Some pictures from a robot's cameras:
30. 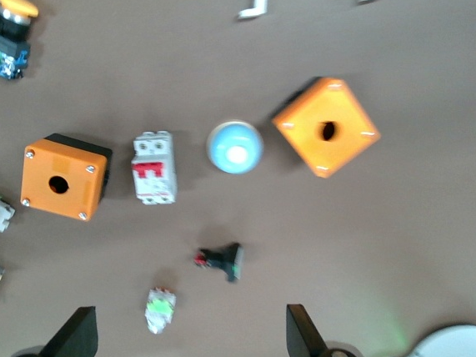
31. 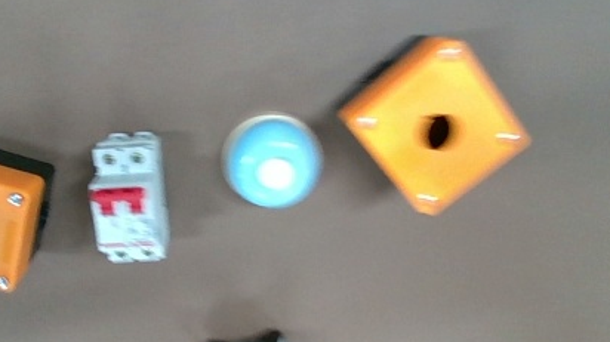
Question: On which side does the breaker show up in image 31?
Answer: left

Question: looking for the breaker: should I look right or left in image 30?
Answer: left

